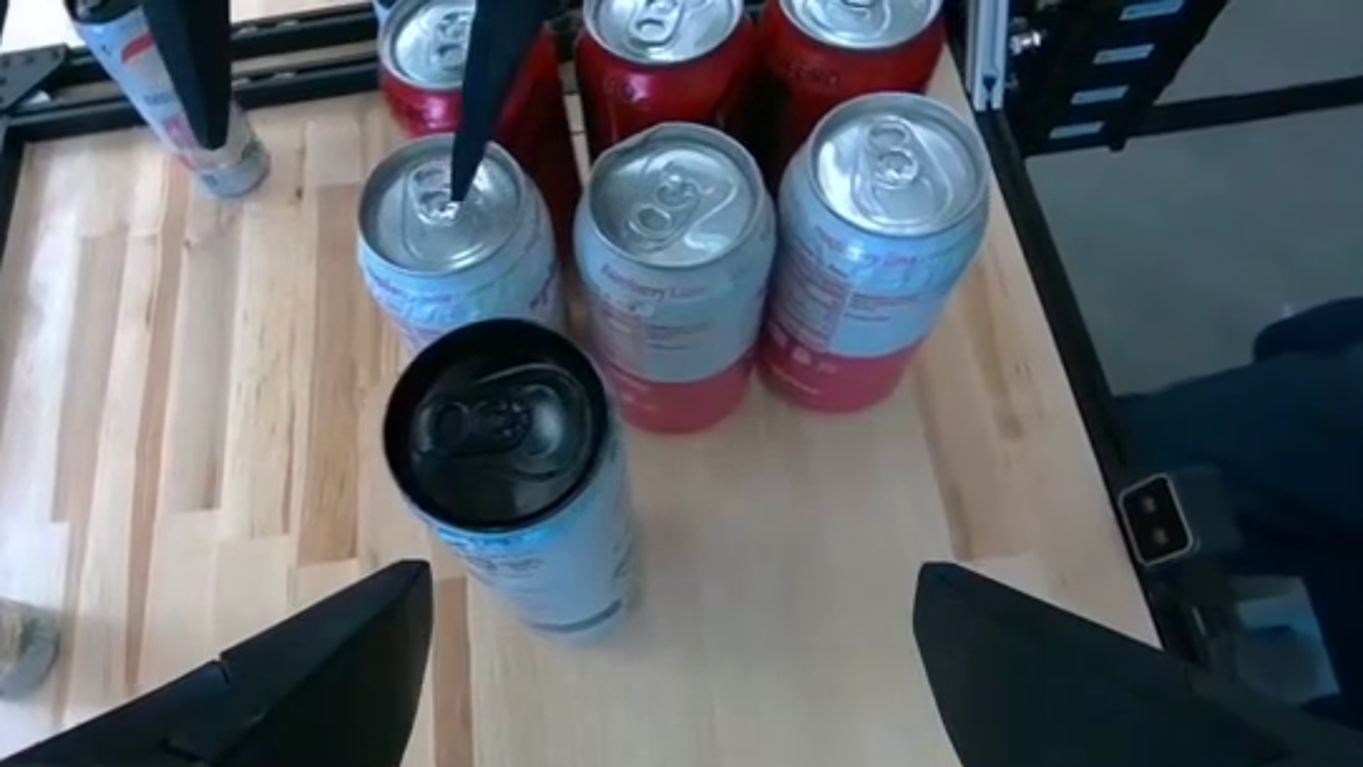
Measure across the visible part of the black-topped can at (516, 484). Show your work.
Actual span: about 5.0 cm
Edges: (449, 546), (609, 401)
Span in pixels = sqrt((609 - 449)^2 + (546 - 401)^2) = 216 px
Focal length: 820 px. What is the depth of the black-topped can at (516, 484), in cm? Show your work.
Depth = focal length * actual span / span in pixels = 820 * 5.0 / 216 = 19.0 cm
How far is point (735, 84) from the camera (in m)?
0.28
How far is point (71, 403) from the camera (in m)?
0.55
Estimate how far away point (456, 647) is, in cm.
47.3
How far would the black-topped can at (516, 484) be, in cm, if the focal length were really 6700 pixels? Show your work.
Depth = focal length * actual span / span in pixels = 6700 * 5.0 / 216 = 155.1 cm
